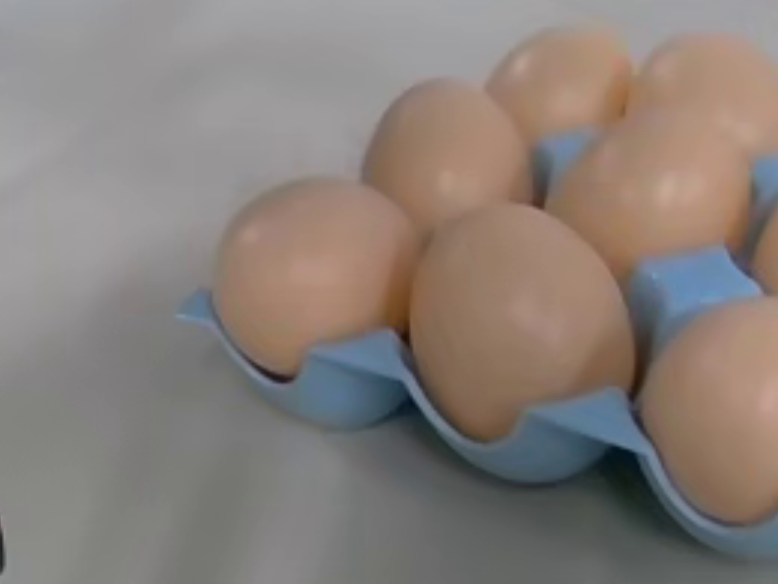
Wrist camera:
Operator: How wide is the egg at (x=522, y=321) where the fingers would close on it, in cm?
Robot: approximately 4.1 centimeters
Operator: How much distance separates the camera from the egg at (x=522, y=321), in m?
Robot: approximately 0.221 meters
